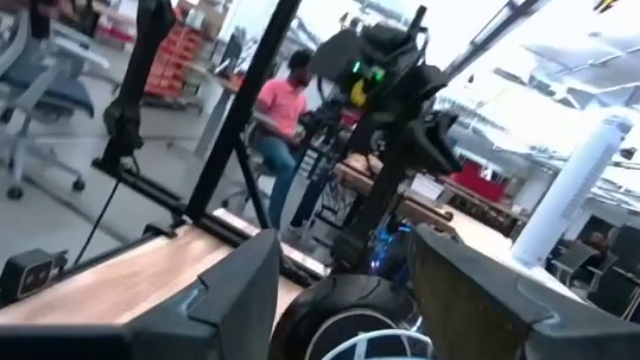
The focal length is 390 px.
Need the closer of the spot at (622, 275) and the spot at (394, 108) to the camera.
The spot at (394, 108)

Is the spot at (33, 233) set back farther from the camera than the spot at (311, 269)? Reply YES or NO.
YES

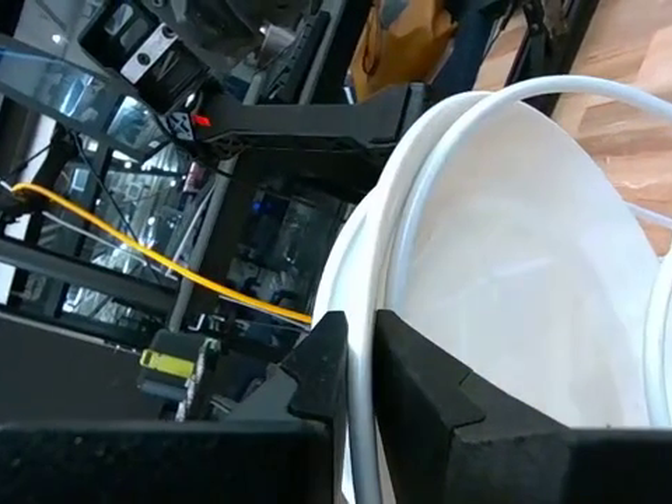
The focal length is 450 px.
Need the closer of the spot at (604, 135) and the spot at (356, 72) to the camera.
The spot at (604, 135)

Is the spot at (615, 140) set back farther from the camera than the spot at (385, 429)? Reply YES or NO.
YES

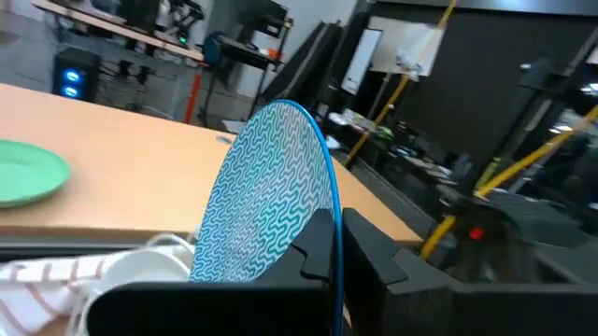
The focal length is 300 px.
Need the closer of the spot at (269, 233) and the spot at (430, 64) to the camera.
The spot at (269, 233)

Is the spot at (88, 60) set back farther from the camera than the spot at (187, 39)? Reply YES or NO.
NO

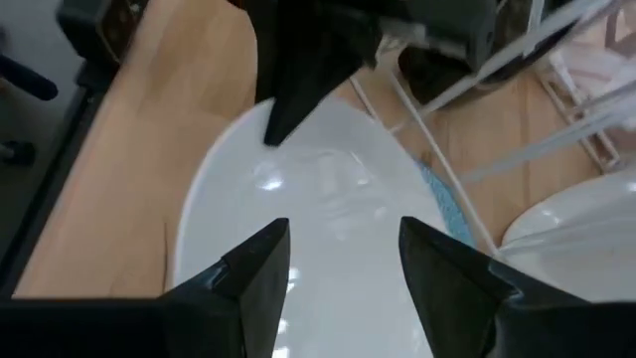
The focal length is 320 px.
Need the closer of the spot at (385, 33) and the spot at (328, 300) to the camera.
The spot at (385, 33)

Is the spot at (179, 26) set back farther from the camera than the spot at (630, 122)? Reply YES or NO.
NO

